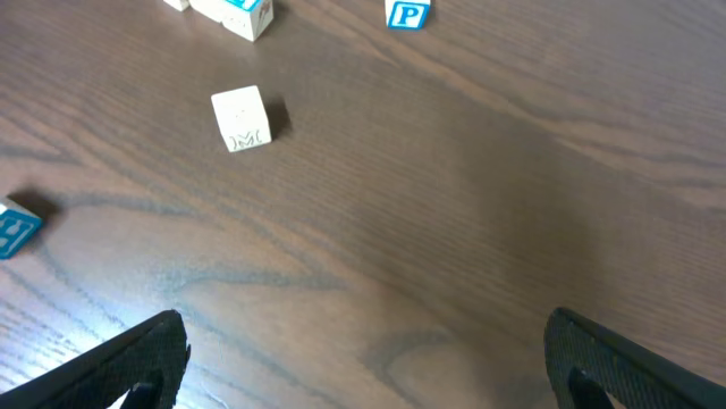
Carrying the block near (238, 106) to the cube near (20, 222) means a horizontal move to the left in the frame.
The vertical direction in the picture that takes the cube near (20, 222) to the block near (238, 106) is up.
